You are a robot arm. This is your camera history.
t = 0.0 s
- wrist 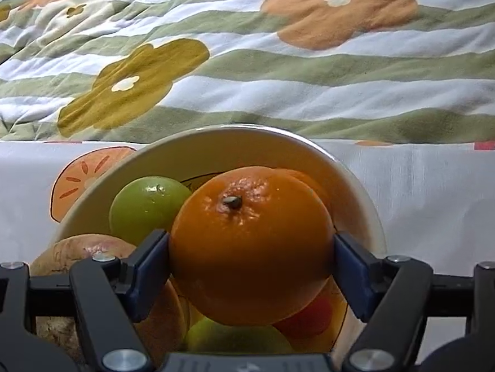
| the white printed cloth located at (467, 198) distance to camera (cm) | 22.5 |
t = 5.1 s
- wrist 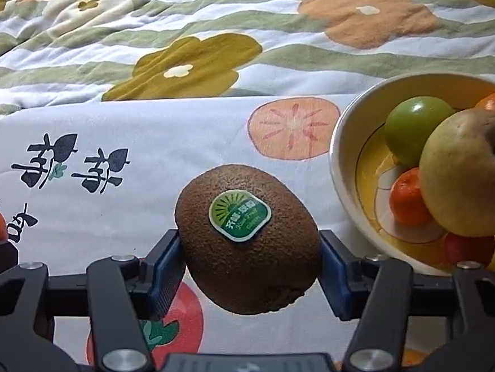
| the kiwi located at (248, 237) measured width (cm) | 4.1 |
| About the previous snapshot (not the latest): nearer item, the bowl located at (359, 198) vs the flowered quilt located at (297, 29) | bowl |
